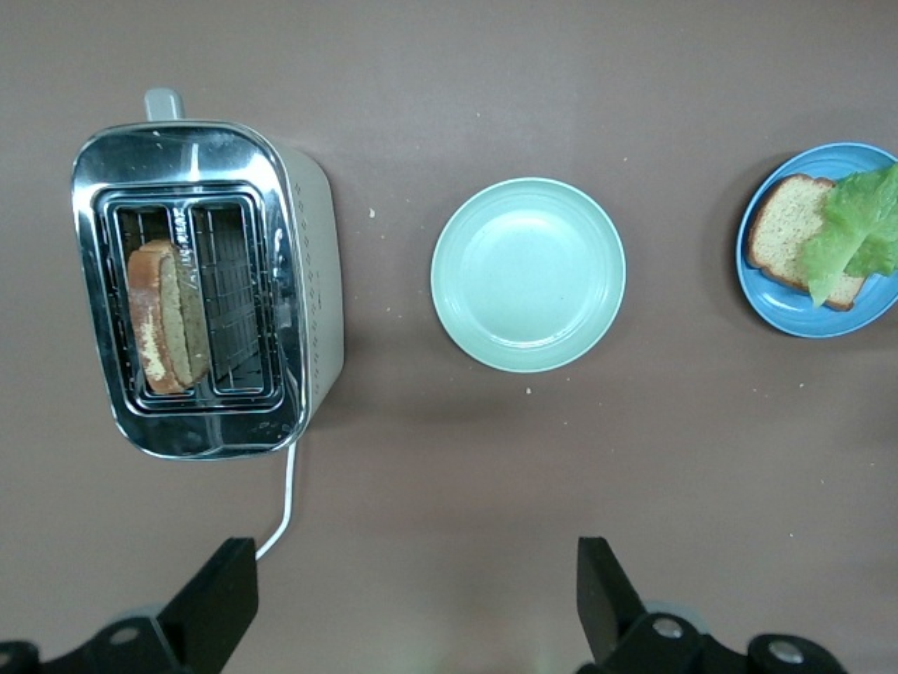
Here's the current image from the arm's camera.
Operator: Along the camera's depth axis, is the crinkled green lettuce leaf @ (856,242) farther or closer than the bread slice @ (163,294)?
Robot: farther
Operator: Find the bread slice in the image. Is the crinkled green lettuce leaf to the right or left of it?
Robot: right
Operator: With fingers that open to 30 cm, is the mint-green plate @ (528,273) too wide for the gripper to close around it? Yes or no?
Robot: no
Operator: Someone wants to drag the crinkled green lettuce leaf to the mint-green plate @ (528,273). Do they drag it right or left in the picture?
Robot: left
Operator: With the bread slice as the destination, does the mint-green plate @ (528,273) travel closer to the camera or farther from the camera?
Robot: closer
